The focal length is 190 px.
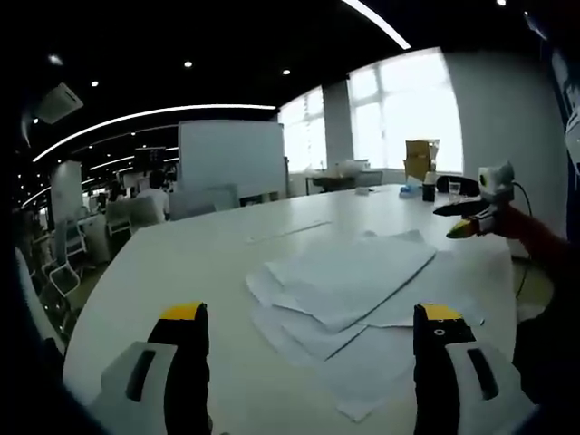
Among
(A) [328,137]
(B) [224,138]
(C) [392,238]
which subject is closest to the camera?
(C) [392,238]

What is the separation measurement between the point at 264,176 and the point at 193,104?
3.31m

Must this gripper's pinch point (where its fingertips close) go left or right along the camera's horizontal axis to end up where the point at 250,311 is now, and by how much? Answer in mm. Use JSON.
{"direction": "left", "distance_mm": 77}

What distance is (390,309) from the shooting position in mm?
219

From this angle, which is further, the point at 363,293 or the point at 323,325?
the point at 363,293

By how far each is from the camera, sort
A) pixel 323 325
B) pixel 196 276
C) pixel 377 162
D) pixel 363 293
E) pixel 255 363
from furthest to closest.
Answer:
pixel 377 162 → pixel 196 276 → pixel 363 293 → pixel 323 325 → pixel 255 363

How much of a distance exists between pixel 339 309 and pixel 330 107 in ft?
11.80

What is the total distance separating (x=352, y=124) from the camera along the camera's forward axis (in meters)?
2.82

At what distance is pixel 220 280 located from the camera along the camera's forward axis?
1.036ft

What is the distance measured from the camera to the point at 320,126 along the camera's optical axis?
3.43 meters

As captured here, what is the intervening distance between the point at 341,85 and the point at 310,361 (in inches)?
144.54

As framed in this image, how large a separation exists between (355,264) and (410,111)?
8.606 ft

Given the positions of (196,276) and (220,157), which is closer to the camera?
(196,276)

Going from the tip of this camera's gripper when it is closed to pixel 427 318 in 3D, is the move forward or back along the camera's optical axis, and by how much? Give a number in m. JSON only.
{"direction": "back", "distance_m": 0.044}

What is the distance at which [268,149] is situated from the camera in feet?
4.84

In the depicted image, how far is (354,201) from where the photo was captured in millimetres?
1015

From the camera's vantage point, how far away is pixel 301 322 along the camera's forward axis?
0.21m

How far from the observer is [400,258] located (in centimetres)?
35.3

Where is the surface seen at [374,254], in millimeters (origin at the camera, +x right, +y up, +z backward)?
(144, -77, -387)

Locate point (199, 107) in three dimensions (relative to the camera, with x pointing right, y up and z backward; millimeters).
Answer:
(-2279, 2347, -3069)

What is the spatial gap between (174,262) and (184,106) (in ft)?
13.23

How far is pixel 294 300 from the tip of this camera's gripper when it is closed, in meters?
0.15

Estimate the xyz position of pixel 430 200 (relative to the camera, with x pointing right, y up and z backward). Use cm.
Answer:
(70.8, 10.1, -93.1)

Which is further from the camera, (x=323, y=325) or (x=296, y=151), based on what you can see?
(x=296, y=151)

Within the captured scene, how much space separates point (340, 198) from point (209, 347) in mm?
1100

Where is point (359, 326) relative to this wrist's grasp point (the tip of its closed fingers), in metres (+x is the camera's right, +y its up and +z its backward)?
(0.065, -0.081, -0.075)

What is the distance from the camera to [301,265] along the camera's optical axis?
36.4cm
